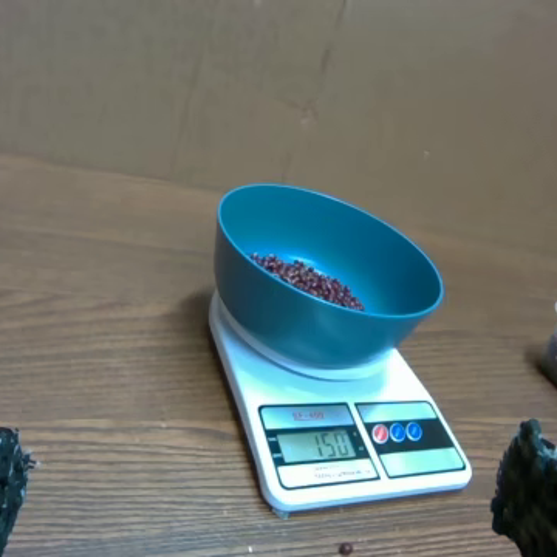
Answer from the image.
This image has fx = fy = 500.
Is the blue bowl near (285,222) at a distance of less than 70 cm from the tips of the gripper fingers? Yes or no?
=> yes
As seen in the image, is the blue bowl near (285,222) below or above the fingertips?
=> above
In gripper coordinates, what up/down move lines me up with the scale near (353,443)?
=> 15.9 cm down
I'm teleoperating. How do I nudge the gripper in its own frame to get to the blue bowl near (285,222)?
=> 1.2 cm to the right, 7.2 cm down, 33.7 cm forward
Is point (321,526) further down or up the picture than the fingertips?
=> down
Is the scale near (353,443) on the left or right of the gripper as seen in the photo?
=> right
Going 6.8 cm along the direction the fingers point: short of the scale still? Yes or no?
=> yes
